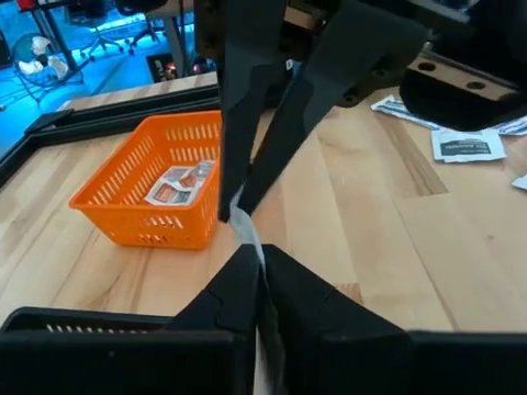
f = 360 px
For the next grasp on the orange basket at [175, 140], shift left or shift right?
left
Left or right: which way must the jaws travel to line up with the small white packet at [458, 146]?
right
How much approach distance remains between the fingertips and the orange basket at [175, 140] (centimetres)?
29.9
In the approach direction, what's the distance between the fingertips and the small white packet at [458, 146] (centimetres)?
23.0
